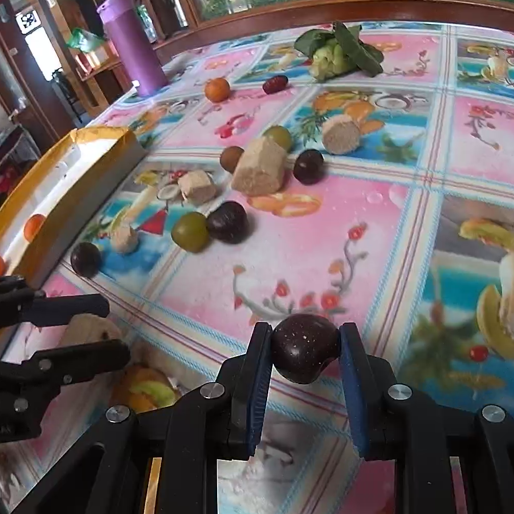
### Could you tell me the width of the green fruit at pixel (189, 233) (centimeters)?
2.4 cm.

